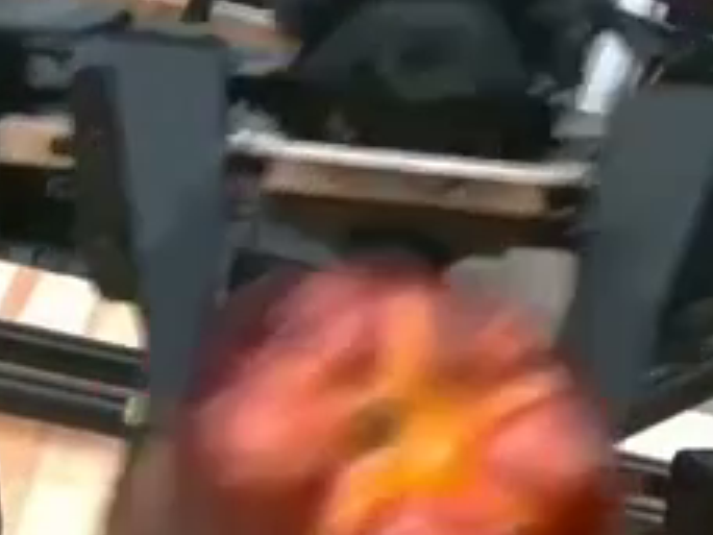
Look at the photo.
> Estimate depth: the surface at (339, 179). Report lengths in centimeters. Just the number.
20.5
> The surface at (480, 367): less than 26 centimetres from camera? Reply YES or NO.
YES
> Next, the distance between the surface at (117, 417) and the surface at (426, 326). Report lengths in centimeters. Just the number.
50.3
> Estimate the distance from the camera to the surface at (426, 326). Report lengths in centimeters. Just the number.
11.6
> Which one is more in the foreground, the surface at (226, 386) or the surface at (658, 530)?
surface at (226, 386)
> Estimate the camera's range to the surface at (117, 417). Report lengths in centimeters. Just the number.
58.9
